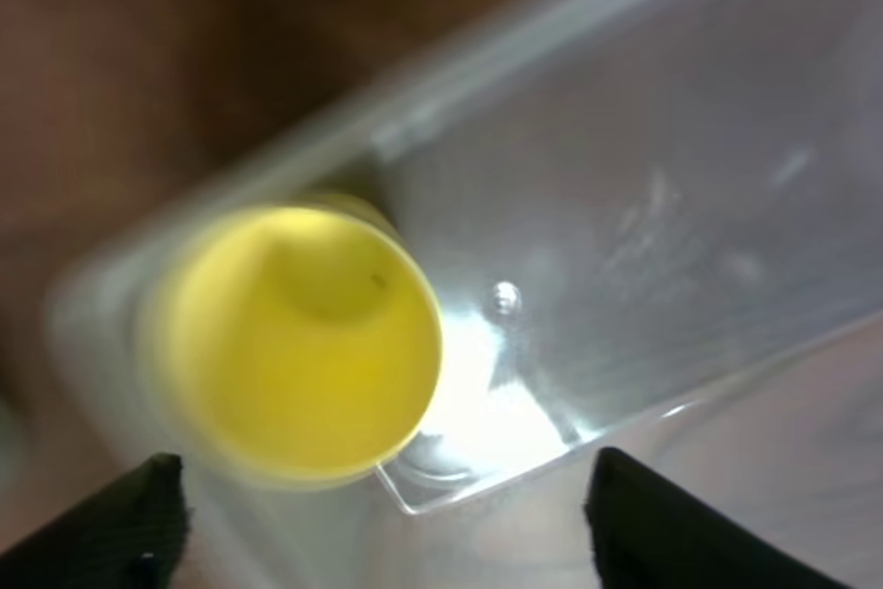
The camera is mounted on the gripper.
the yellow cup at <293, 334> forward offset from the gripper tips along the gripper's pointing direction (centimetres):
11.7
L/R of the yellow cup at <293, 334> w.r.t. gripper:
left
